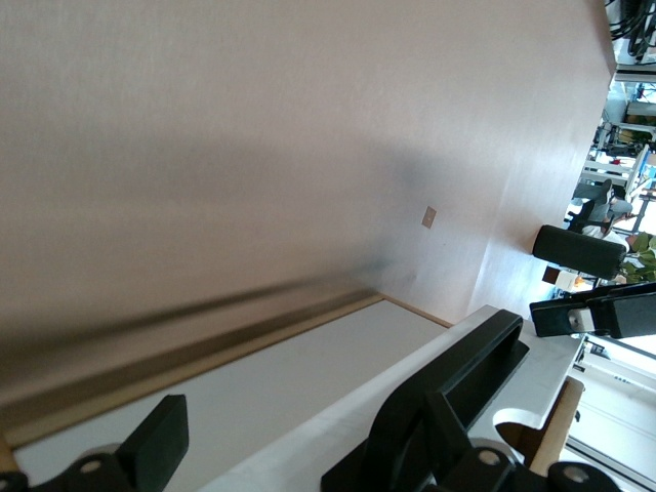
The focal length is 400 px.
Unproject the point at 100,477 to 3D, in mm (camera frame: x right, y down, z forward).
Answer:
(-58, 57, 99)

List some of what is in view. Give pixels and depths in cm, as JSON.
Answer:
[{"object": "handle", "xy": [482, 354], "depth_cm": 20.9}]

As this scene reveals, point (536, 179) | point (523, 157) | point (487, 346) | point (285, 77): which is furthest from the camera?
point (536, 179)

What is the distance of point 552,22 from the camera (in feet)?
2.04

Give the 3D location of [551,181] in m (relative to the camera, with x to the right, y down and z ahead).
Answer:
(0.569, -0.177, 1.018)

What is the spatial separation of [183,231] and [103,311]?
0.06 meters

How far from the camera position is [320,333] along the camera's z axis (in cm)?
34.3

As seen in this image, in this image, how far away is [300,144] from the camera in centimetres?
28.1

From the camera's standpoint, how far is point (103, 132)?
7.08 inches

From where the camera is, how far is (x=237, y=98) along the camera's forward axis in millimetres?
229

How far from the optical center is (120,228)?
0.656 ft

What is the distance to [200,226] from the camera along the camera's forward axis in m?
0.24

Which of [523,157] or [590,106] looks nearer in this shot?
[523,157]

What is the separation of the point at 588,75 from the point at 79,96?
3.742 ft

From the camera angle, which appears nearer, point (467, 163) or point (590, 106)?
point (467, 163)

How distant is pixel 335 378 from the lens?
0.28 m

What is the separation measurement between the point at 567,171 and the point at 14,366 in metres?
1.30

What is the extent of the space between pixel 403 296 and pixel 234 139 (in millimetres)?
333
